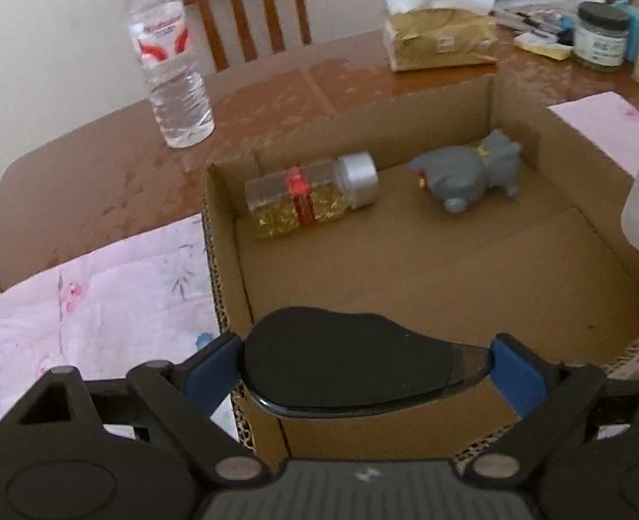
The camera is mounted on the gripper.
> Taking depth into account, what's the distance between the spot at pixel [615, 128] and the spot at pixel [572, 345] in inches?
approx. 10.6 inches
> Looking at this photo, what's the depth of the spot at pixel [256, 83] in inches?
approx. 20.5 inches
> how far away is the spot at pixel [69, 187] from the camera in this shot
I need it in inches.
approx. 17.8 inches
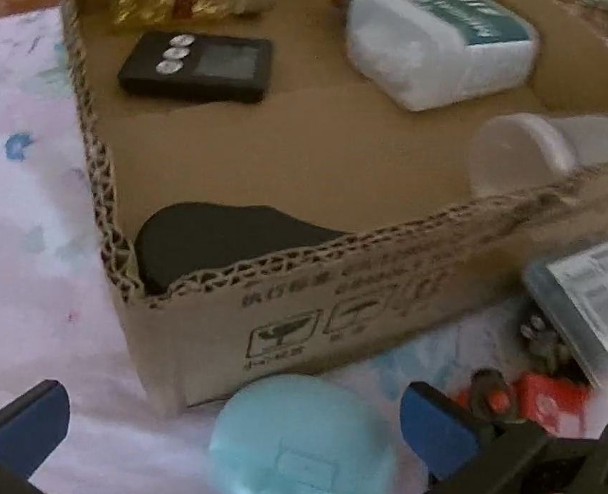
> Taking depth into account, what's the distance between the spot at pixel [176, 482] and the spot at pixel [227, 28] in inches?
approx. 9.3 inches
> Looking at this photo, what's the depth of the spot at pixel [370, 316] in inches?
approx. 6.2 inches
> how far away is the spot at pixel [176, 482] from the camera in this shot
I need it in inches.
approx. 5.9 inches
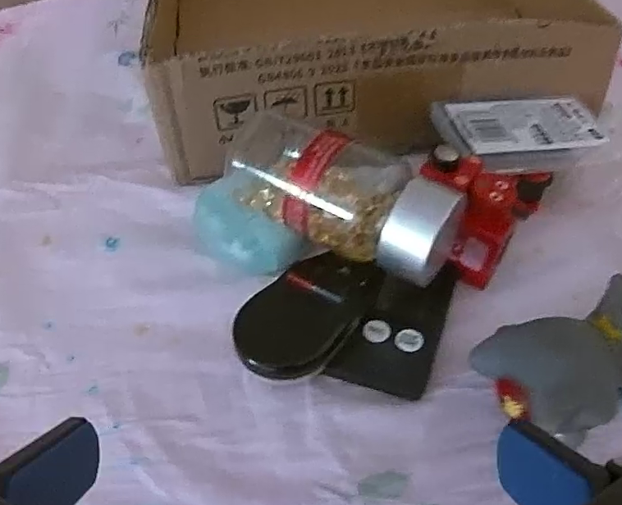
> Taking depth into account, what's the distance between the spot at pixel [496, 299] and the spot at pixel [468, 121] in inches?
approx. 3.4 inches
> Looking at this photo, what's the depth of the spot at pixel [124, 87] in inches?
approx. 14.8 inches
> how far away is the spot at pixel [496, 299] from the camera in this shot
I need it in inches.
approx. 10.4 inches
